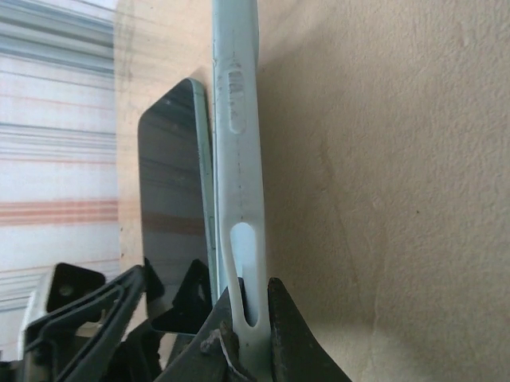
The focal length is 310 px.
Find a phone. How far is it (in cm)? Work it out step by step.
Pixel: (174, 141)
Opposite edges: (172, 88), (182, 332)
Span in pixels = sqrt((182 - 172)^2 + (332 - 88)^2) = 244 px
Physical span ≈ 14.5 cm
Distance = focal length * physical span / span in pixels = 310 * 14.5 / 244 = 18.4 cm
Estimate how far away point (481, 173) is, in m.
0.070
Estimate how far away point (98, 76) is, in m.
0.480
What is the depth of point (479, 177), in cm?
7.1
